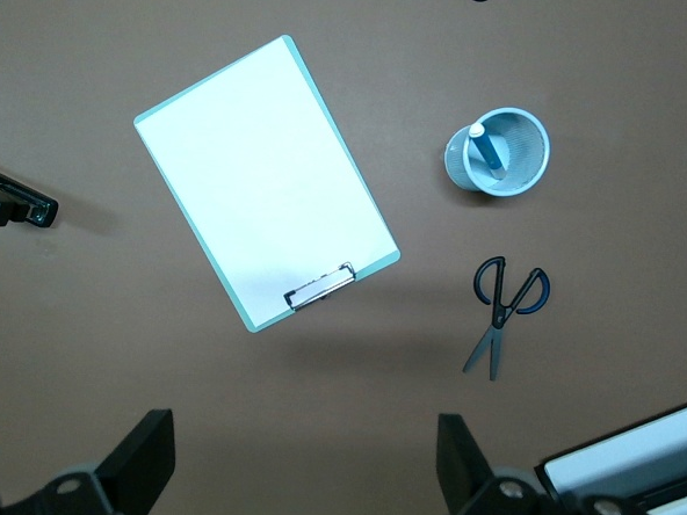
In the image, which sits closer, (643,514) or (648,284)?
(643,514)

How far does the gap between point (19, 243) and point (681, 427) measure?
894 millimetres

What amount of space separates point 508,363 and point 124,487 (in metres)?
0.554

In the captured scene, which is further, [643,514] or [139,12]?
[139,12]

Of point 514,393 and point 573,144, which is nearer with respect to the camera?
point 573,144

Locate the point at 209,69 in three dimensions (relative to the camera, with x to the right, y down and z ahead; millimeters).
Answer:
(-164, -231, 548)

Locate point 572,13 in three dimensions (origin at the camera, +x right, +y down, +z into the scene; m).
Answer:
(0.273, -0.291, 0.535)

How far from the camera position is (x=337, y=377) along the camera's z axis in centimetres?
59.5

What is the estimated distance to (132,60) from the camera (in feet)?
1.795

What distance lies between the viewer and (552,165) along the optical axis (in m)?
0.558

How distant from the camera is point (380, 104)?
1.808ft

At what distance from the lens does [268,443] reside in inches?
23.91

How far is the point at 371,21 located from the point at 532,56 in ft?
0.649

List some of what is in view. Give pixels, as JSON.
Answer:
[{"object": "pale-blue mesh cup", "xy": [523, 171]}]

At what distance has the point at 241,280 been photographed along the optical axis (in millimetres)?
578

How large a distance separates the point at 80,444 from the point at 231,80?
53.1 cm

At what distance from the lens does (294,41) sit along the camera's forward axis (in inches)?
21.38

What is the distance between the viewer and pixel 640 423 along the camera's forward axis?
0.596 metres
